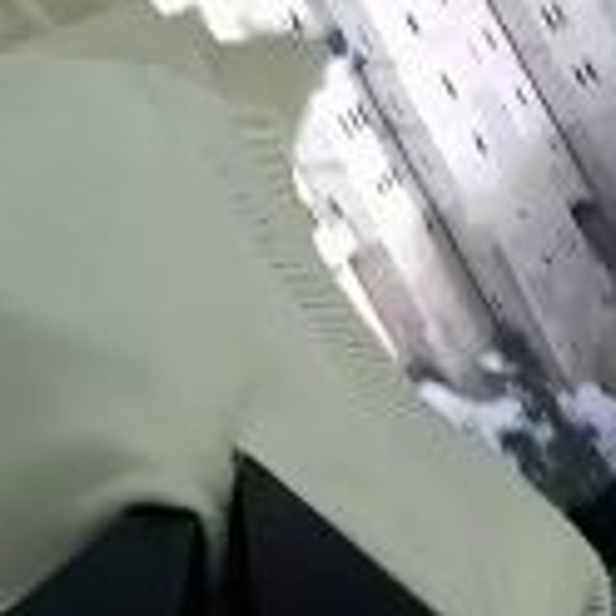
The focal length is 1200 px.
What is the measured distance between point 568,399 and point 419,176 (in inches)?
4.70

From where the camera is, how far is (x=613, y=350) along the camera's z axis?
552mm

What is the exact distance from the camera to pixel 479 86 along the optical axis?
0.548 meters

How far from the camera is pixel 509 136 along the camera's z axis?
0.549 metres

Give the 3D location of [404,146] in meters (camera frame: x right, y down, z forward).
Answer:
(0.042, -0.071, 0.535)

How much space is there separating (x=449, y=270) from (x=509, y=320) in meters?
0.035

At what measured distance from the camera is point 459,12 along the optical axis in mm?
551

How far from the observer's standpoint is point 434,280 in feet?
1.746

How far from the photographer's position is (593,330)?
0.550 m

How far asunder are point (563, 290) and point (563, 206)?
39 mm

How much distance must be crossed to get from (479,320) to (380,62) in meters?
0.123

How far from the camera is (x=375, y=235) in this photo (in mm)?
527

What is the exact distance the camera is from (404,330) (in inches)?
20.70

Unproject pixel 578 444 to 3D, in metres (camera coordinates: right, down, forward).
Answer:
(0.119, 0.061, 0.542)

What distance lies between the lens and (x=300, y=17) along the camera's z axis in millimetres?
529

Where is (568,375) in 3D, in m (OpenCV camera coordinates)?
(0.115, 0.030, 0.545)

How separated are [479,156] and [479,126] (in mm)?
14

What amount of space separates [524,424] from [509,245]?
80mm
